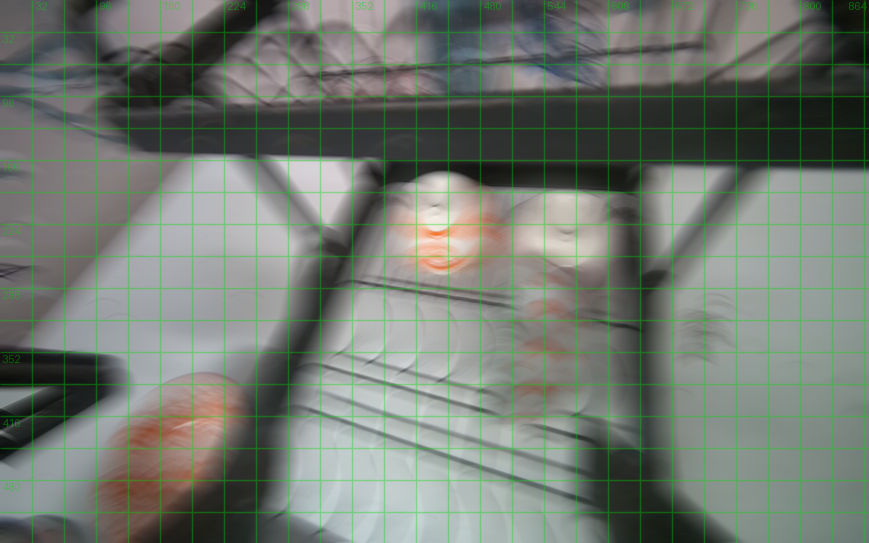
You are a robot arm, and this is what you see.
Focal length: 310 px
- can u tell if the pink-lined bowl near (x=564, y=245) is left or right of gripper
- Right.
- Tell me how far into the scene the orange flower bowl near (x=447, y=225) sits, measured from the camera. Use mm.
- Approximately 289 millimeters.
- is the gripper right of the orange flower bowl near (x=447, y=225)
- No.
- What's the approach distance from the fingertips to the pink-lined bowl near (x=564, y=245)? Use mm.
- Approximately 165 millimeters.
